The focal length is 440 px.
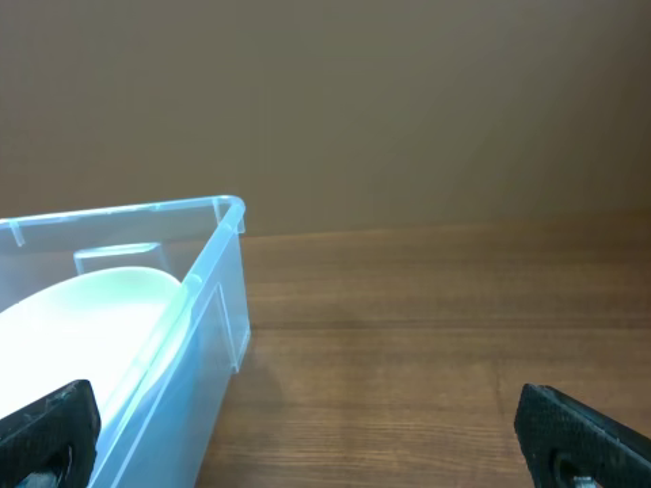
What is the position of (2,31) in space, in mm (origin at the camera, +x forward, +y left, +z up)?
(558, 420, 275)

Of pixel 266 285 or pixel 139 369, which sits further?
pixel 266 285

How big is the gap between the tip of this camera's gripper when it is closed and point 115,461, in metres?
0.117

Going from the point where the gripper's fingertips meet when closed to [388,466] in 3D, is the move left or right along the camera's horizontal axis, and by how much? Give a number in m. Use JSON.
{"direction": "right", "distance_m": 0.042}

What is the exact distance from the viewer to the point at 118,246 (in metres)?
0.421

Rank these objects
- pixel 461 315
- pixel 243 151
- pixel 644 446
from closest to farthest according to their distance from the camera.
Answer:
pixel 644 446 → pixel 461 315 → pixel 243 151

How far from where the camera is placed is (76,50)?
559mm

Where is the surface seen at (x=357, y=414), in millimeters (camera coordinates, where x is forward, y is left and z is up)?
(325, -23, -126)

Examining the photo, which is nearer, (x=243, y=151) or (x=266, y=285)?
(x=266, y=285)

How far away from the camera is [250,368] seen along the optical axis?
38.6cm

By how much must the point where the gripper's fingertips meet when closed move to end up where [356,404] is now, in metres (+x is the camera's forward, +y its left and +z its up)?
(0.238, -0.025, -0.087)

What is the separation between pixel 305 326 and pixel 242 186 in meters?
0.270

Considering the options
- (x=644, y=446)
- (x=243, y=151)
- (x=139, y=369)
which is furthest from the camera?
(x=243, y=151)

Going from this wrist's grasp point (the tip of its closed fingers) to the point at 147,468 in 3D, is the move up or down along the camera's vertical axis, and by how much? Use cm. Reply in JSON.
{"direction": "down", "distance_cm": 7.8}

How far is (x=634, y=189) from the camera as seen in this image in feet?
1.856

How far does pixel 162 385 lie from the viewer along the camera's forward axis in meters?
0.202

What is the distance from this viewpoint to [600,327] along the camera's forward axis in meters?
0.376

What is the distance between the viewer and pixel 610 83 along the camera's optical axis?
1.689 ft

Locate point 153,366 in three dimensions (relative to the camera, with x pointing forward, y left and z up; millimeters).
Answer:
(200, 79, -56)

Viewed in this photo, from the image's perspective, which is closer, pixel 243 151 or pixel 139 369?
pixel 139 369

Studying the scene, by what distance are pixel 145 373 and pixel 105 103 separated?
516 millimetres

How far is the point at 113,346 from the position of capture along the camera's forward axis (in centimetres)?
36.8

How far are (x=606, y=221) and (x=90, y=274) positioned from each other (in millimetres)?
584

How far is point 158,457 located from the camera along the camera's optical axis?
22.2cm

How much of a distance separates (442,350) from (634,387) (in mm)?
136

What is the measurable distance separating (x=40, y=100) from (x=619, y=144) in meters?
0.763

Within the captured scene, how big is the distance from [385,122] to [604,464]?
529 millimetres
